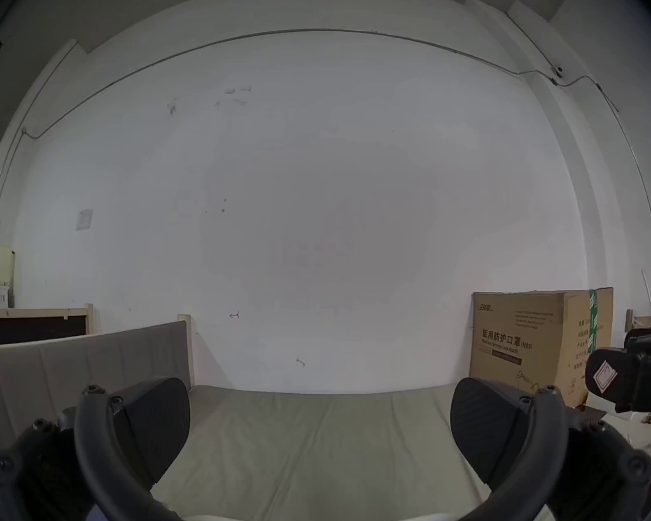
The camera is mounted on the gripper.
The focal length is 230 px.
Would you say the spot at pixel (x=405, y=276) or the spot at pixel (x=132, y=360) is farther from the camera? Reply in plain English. Comparing how far the spot at pixel (x=405, y=276) and the spot at pixel (x=132, y=360) are from the camera, the farther is the spot at pixel (x=405, y=276).
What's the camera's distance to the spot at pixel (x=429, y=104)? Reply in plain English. The depth at the spot at pixel (x=429, y=104) is 1.254 meters.
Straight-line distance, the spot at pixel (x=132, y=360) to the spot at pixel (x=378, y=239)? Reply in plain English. A string stretched from the spot at pixel (x=132, y=360) to the spot at pixel (x=378, y=239) would measure 1.186 meters.
